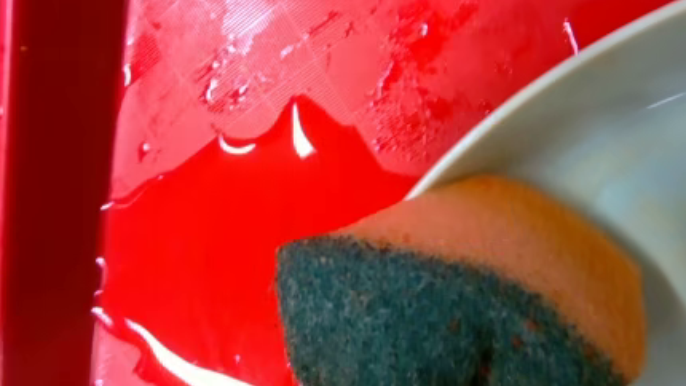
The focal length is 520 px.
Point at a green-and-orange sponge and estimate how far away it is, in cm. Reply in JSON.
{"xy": [463, 302], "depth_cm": 6.6}
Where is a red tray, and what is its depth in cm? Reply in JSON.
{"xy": [248, 74], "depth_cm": 10.1}
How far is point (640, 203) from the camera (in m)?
0.08
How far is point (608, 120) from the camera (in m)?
0.08
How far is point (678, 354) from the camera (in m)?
0.09
